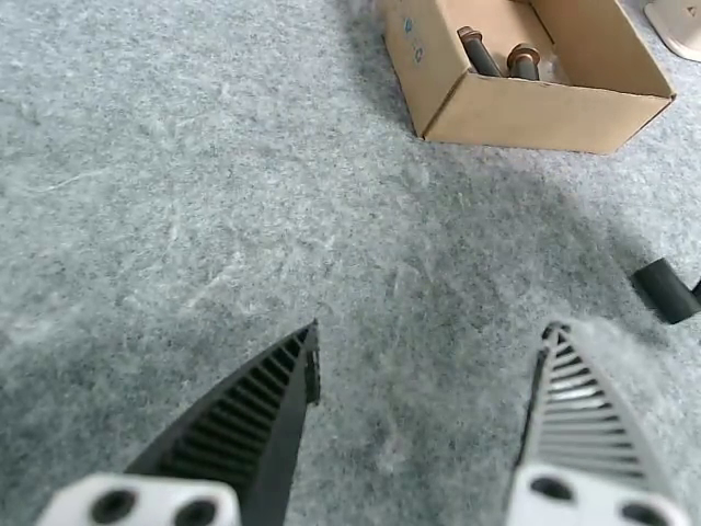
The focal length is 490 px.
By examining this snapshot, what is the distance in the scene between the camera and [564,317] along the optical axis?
0.810 ft

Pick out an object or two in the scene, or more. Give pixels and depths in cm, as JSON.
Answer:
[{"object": "cardboard box", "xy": [526, 110], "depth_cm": 26.7}]

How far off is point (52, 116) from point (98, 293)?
8.4 centimetres

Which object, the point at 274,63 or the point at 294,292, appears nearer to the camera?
the point at 294,292

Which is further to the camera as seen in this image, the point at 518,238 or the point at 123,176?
the point at 518,238

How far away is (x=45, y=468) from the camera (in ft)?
0.487

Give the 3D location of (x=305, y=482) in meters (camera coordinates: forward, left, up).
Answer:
(0.170, 0.016, -0.076)

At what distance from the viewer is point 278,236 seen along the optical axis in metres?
0.214

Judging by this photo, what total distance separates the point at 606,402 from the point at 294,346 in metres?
0.068

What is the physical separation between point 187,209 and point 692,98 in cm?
42.4

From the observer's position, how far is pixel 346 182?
9.51 inches

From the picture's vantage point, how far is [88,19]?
238 mm

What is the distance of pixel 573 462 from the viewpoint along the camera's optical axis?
0.081 metres

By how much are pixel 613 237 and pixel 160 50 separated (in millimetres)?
266

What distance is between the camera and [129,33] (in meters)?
0.242

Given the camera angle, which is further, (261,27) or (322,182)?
(261,27)

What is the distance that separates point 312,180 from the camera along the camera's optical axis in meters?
0.235

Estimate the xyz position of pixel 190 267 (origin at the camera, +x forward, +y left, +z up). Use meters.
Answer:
(0.194, 0.063, -0.003)
